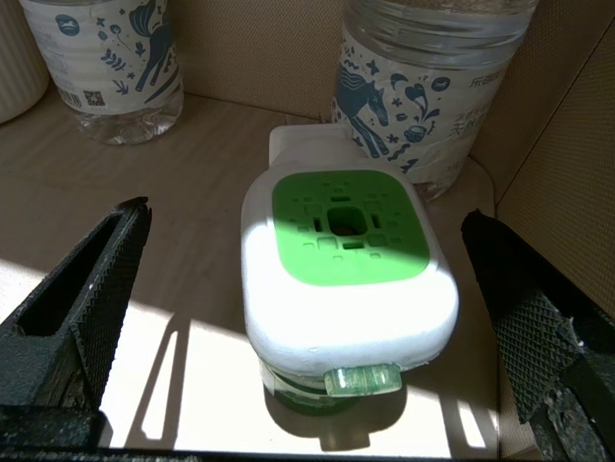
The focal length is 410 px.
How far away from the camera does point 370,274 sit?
0.095m

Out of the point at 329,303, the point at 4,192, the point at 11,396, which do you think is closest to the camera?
the point at 11,396

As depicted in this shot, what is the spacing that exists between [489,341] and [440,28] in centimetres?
12.0

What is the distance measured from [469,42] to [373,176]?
72 millimetres

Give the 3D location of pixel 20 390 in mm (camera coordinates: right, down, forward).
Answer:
(-44, 24, 59)

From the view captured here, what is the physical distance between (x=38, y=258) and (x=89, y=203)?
0.038 meters

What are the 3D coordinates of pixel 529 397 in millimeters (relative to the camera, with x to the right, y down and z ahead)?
(46, 35, 89)

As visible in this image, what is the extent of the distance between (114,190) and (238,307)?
10.0 centimetres

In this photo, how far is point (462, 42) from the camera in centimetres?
14.6

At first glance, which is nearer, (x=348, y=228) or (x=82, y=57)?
(x=348, y=228)

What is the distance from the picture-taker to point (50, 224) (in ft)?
0.651

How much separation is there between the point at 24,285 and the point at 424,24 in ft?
0.640

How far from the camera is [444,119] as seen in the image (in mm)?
167

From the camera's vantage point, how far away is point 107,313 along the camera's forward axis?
0.283 feet

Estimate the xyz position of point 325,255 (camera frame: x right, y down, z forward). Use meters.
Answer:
(0.004, 0.006, 0.097)

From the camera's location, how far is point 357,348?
8.9 cm

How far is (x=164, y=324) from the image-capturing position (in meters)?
0.169

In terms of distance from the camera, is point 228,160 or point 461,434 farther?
point 228,160

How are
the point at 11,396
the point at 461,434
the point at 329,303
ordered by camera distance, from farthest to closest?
the point at 461,434 → the point at 329,303 → the point at 11,396

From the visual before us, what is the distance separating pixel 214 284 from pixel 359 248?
10.1 cm

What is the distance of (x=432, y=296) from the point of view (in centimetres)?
9.4

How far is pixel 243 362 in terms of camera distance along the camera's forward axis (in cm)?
16.1

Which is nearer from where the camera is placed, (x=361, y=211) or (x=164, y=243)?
(x=361, y=211)
